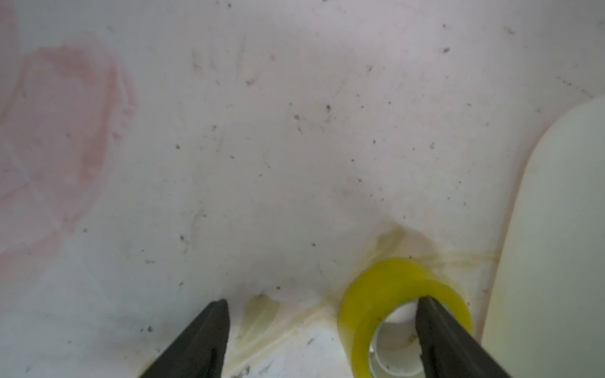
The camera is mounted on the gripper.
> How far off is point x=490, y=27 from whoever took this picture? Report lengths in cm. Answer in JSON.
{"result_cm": 9.5}
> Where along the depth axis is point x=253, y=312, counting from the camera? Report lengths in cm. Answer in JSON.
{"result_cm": 10.5}
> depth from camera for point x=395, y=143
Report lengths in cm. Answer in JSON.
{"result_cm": 9.9}
